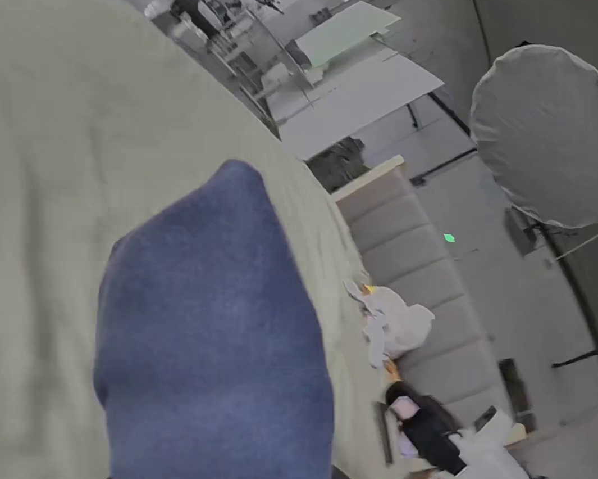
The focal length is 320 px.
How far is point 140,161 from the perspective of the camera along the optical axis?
1.137 ft

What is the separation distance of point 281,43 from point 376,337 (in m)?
3.830

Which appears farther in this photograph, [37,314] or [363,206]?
[363,206]

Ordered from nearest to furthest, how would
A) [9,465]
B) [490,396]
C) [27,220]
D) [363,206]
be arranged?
[9,465]
[27,220]
[490,396]
[363,206]

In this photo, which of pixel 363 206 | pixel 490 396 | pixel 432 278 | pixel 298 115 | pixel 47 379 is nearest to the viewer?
pixel 47 379

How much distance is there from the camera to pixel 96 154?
0.928 feet

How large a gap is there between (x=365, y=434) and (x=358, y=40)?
4.020 m

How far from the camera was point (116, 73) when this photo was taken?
0.399 meters

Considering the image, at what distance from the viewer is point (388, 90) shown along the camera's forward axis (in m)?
2.936

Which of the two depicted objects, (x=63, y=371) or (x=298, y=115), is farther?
(x=298, y=115)

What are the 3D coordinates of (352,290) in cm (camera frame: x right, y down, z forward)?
(15.8, 14.6, 92.4)

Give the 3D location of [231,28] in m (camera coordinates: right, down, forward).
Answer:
(-0.812, -3.186, 4.079)

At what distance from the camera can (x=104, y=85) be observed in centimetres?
35.6

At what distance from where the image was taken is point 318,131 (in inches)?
125.98

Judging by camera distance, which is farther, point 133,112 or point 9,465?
point 133,112

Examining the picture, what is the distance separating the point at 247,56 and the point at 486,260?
6.044 metres

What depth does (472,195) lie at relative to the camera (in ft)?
23.243

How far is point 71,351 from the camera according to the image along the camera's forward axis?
165 mm

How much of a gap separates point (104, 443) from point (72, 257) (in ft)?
0.467

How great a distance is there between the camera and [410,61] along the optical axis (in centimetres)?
302.2

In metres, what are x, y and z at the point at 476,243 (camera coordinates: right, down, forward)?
(3.992, -0.071, 6.552)

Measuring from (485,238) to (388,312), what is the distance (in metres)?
6.744

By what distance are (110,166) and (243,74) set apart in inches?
177.43
